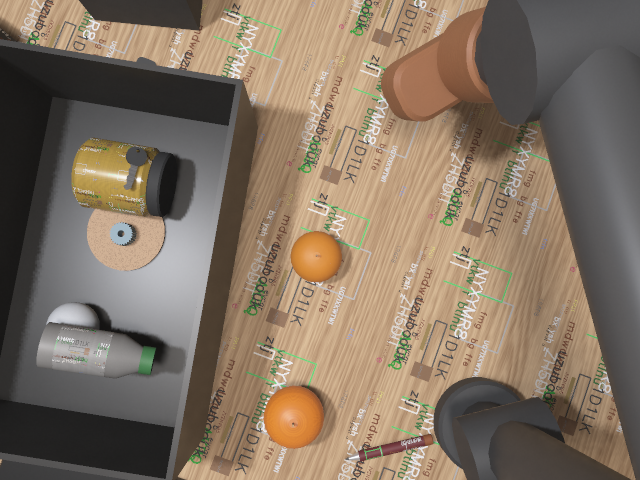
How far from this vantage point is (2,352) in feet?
2.28

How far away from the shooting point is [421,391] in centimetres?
70.6

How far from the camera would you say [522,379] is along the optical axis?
2.326ft

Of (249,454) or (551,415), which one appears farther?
(249,454)

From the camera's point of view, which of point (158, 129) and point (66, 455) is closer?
point (66, 455)

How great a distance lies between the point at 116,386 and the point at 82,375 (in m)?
0.04

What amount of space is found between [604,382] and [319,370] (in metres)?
0.35

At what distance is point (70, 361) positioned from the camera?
0.60 m

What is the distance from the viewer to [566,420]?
0.71m

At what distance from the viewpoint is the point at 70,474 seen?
2.227ft

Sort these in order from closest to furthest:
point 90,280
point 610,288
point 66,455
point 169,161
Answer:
point 610,288
point 66,455
point 169,161
point 90,280

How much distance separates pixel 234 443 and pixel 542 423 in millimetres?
349

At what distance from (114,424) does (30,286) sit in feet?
0.64

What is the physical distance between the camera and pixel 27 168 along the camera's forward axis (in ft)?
2.25

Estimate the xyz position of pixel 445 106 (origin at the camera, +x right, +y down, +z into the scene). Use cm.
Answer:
(10.4, -11.1, 48.5)

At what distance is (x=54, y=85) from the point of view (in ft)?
2.18

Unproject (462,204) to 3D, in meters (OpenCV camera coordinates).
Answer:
(0.176, -0.044, 0.722)
